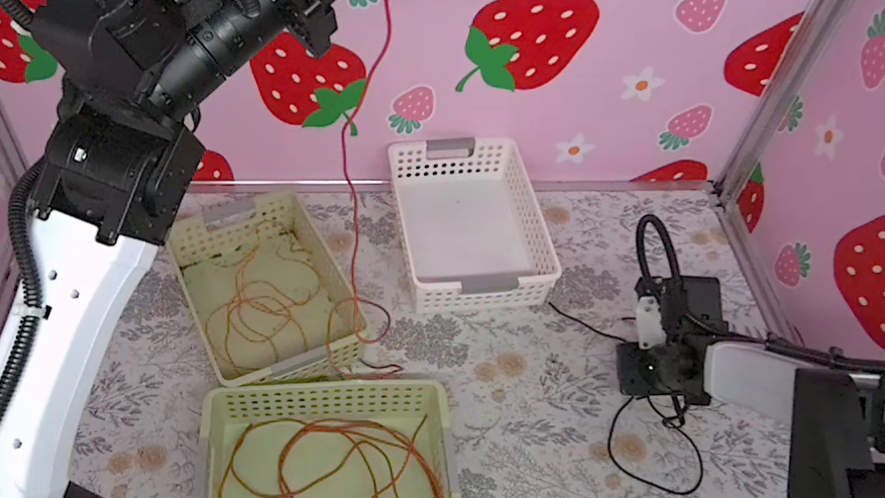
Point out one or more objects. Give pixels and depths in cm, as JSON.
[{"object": "small green basket", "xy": [267, 295], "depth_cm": 109.4}]
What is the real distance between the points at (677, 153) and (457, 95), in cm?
39.8
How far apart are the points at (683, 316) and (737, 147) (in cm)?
56.2
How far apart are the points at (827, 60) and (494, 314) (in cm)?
59.0
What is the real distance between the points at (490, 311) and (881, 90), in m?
0.57
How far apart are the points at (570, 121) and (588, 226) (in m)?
0.17
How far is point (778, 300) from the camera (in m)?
1.15
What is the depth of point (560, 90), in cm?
112.8
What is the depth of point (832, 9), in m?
0.99
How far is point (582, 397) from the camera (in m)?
0.99
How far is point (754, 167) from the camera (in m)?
1.21
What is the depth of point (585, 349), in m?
1.04
